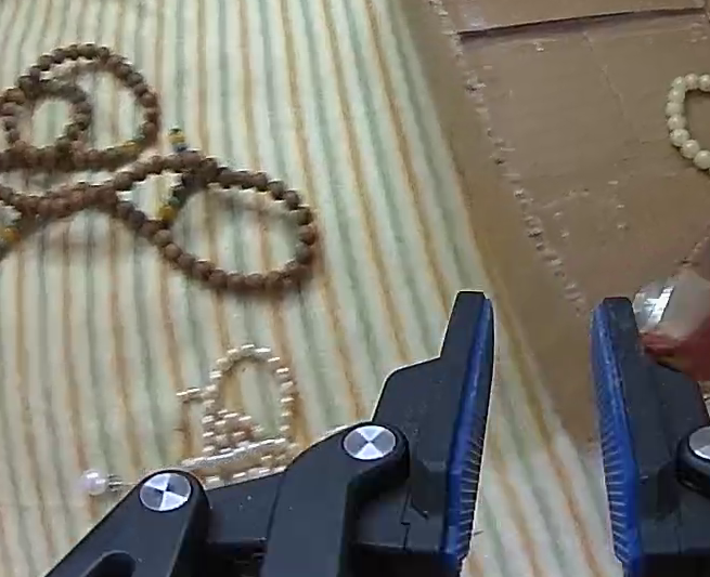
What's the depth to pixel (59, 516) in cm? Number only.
19

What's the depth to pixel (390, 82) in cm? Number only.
26

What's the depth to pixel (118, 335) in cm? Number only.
22

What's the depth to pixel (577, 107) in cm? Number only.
25

